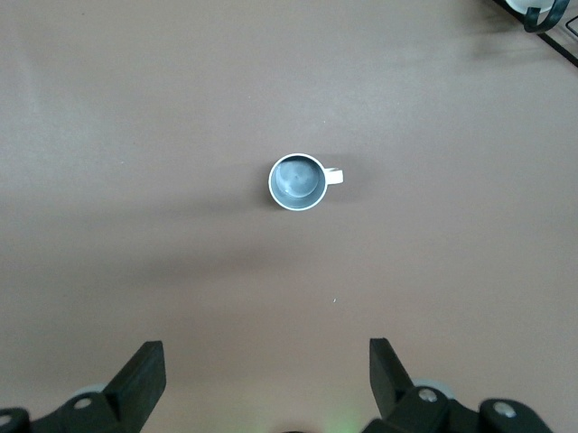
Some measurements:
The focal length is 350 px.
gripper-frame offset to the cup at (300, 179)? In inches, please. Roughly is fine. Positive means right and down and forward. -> 1, -3, 17
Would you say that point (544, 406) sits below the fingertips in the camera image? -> yes
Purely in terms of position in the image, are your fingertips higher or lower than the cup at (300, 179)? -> lower
